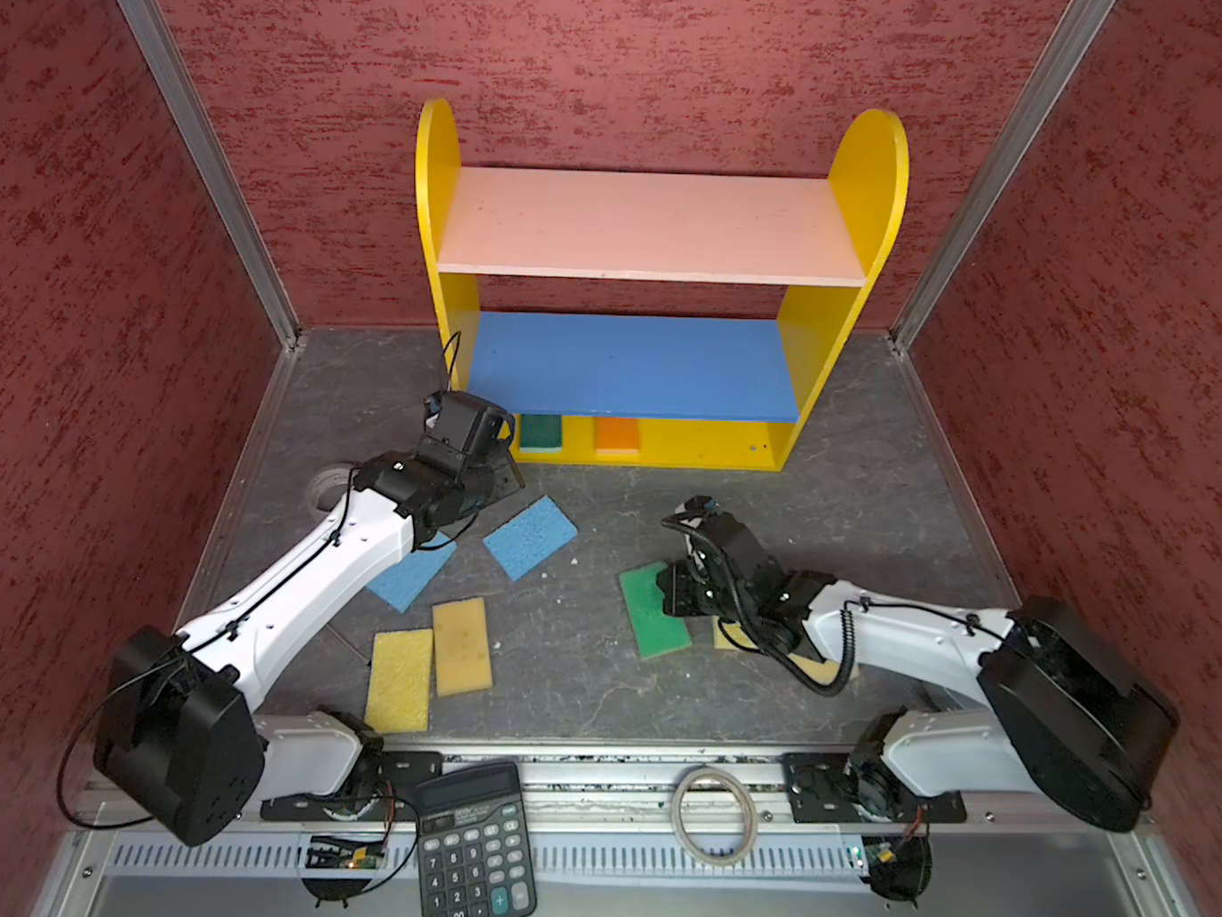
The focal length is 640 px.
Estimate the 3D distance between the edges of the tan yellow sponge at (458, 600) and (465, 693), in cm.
11.6
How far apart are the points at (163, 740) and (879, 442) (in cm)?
103.9
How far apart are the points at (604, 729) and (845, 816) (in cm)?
28.7
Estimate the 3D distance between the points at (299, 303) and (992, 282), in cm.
121.0
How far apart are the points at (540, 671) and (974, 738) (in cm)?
48.9
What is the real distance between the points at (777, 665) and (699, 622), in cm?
11.1
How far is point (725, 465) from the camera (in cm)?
103.7
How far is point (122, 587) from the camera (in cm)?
80.9
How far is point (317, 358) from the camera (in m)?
1.200
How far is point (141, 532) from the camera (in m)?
0.848
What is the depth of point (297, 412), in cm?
112.6
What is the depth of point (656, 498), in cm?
100.8
